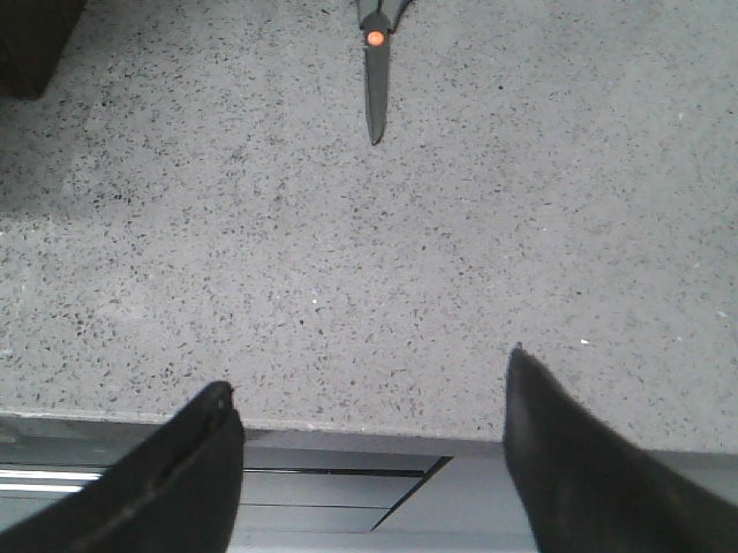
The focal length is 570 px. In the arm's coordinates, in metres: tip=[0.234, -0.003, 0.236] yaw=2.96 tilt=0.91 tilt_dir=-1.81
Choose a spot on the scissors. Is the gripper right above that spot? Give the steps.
Scissors: at (375, 20)
Going straight down, the gripper lands at: (358, 512)
Error right in the image ≈ 0.011 m
Error up in the image ≈ 0.289 m
Image right, in the arm's axes = (cos(yaw), sin(yaw)) = (cos(2.96), sin(2.96)) = (-0.984, 0.181)
Image up, in the arm's axes = (-sin(yaw), cos(yaw)) = (-0.181, -0.984)
Move = error right × image right + error up × image up = 0.011 × (-0.984, 0.181) + 0.289 × (-0.181, -0.984) = (-0.063, -0.282) m
Target = tip + move = (0.234, -0.003) + (-0.063, -0.282) = (0.171, -0.285) m
Length of the move = √((-0.063)² + (-0.282)²) = 0.289 m
Lined up (within 0.02 m)? 0.289 ≥ 0.02, so no
